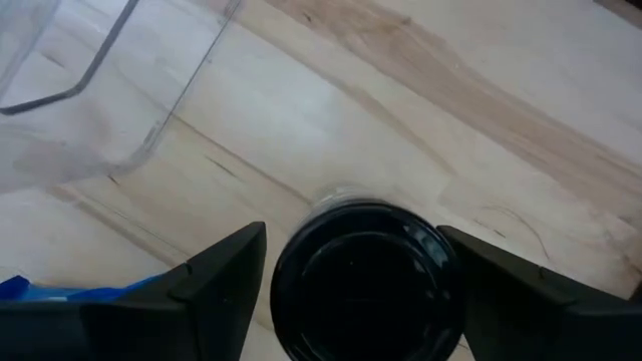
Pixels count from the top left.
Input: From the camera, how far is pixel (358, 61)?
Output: Pixel (358, 61) sits about 17.5 centimeters away.
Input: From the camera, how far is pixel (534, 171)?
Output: Pixel (534, 171) sits about 17.4 centimeters away.
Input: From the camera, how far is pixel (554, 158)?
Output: Pixel (554, 158) sits about 17.3 centimeters away.
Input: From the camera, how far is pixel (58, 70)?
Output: Pixel (58, 70) sits about 18.0 centimeters away.
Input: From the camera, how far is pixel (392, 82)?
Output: Pixel (392, 82) sits about 17.5 centimeters away.
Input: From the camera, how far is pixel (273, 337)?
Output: Pixel (273, 337) sits about 18.1 centimeters away.
